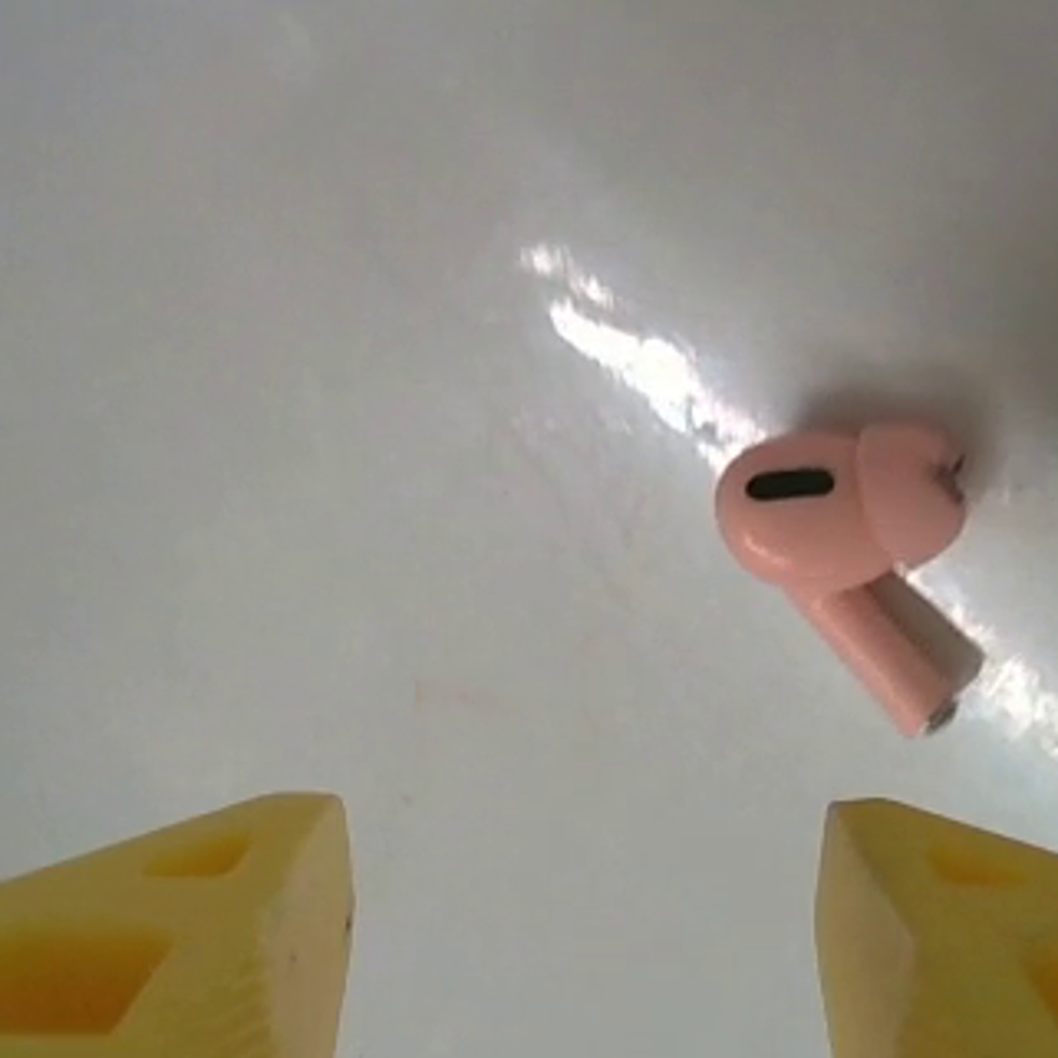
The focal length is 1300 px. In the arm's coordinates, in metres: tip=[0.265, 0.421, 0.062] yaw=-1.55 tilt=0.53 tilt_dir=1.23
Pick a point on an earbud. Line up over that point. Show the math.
Earbud: at (825, 509)
Spot straight below the gripper: (800, 610)
Offset right in the image ≈ 0.005 m
Offset up in the image ≈ 0.015 m
Image right, in the arm's axes = (cos(yaw), sin(yaw)) = (cos(-1.55), sin(-1.55)) = (0.021, -1.000)
Image up, in the arm's axes = (-sin(yaw), cos(yaw)) = (1.000, 0.021)
Move = offset right × image right + offset up × image up = 0.005 × (0.021, -1.000) + 0.015 × (1.000, 0.021) = (0.015, -0.005) m
Goal = tip + move = (0.265, 0.421) + (0.015, -0.005) = (0.280, 0.416) m
Distance to move = √(0.015² + (-0.005)²) = 0.016 m
Lined up before the move (within 0.02 m)? 0.016 < 0.02, so yes
